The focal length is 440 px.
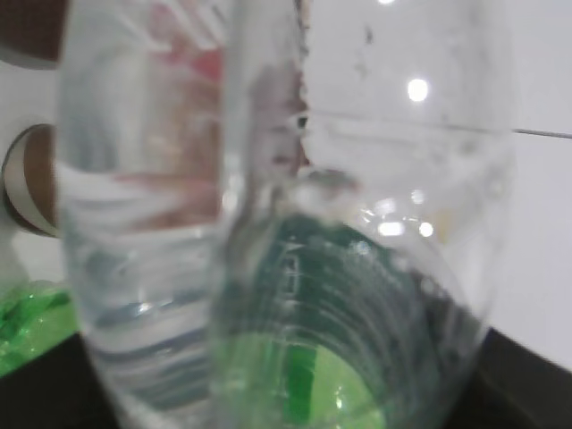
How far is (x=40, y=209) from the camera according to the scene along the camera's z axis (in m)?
0.206

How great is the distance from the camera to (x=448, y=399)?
0.227 feet

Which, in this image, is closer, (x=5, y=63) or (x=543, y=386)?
(x=543, y=386)

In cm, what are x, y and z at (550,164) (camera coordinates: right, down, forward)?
(25.8, -3.3, 43.5)

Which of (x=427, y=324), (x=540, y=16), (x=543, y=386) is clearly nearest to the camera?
(x=543, y=386)

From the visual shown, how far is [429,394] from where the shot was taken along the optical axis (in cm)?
7.8

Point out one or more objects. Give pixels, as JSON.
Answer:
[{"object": "cestbon", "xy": [295, 249]}]

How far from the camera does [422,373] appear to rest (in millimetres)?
82

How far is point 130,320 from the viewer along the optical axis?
8.5 centimetres

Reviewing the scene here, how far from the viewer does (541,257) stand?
430 mm

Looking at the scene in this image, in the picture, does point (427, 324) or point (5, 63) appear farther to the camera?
point (5, 63)

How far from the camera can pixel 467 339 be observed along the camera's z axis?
7.9cm

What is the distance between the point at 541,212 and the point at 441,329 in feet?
1.358

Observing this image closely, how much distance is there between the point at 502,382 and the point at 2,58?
0.712ft

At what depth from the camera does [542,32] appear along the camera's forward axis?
444 mm

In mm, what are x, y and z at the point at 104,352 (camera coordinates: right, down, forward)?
(-31, 26, 75)

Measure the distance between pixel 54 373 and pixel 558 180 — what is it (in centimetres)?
47.6
